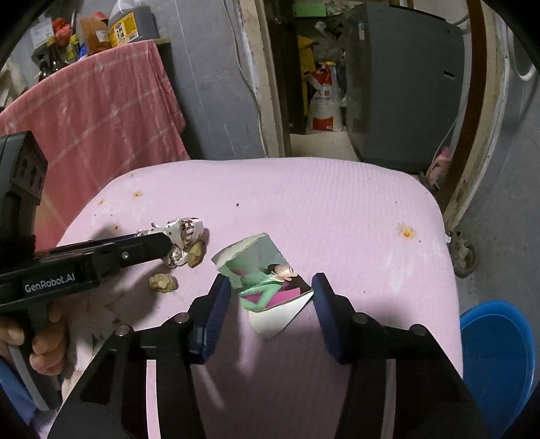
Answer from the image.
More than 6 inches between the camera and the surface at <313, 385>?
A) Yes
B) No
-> B) No
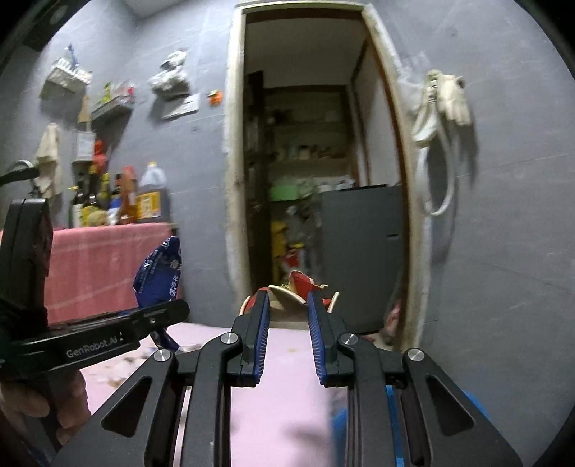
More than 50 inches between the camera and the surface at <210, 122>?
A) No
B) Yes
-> A) No
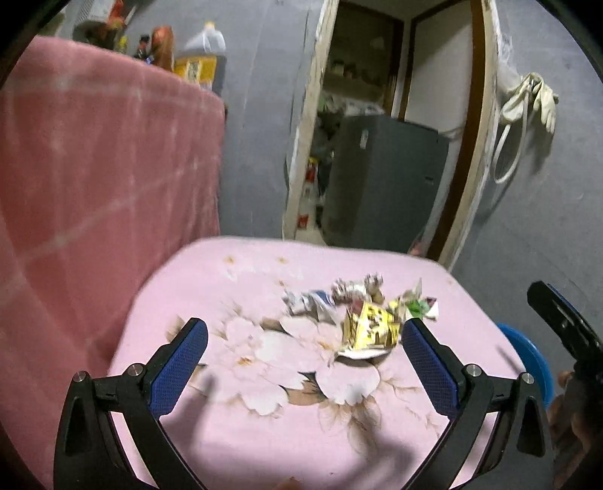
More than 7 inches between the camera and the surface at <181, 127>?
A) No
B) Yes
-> B) Yes
